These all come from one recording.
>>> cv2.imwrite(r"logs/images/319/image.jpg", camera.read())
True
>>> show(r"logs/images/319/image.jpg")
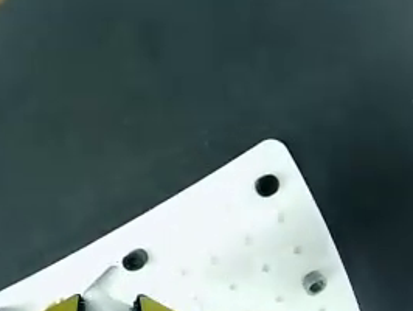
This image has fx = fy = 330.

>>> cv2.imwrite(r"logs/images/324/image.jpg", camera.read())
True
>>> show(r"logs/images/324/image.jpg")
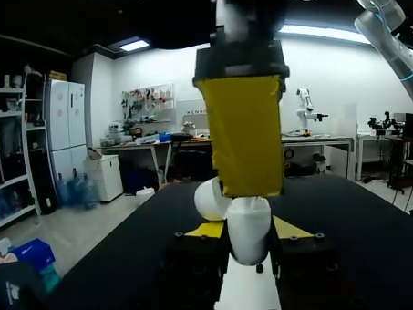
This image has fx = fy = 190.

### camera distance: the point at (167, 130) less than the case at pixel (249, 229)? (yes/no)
No.

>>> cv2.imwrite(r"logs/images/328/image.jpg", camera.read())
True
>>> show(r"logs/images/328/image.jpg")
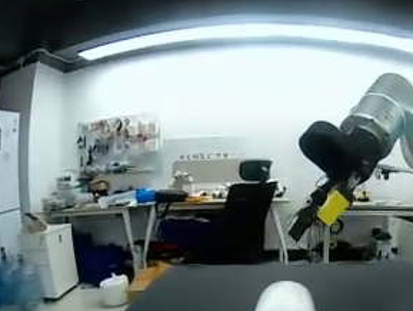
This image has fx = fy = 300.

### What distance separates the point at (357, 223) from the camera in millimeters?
2921 millimeters.

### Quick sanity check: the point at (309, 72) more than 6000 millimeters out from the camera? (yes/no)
No.

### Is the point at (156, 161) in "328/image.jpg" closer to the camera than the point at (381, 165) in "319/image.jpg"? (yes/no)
No.

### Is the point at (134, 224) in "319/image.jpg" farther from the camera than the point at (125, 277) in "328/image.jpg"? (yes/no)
No.

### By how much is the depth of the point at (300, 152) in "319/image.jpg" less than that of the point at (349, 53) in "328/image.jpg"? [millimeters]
2958 millimeters.

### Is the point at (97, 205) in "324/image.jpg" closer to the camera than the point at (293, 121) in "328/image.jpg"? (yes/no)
Yes.

